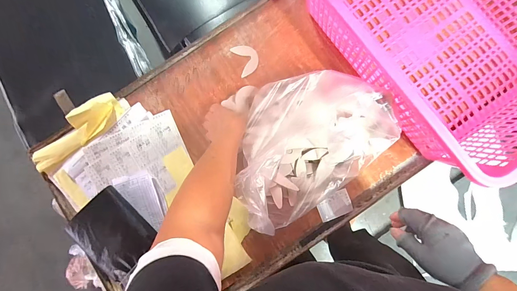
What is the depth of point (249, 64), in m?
0.581
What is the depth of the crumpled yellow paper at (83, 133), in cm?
55.4
